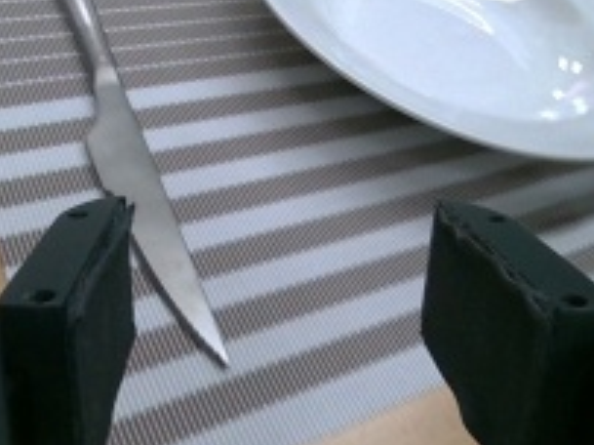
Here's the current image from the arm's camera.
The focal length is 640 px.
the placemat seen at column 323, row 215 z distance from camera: 23.5 centimetres
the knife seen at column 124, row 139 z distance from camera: 22.8 centimetres
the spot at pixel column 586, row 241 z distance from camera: 26.9 centimetres
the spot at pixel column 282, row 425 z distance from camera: 17.8 centimetres
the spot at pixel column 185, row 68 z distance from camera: 26.5 centimetres
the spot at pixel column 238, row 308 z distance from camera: 19.9 centimetres
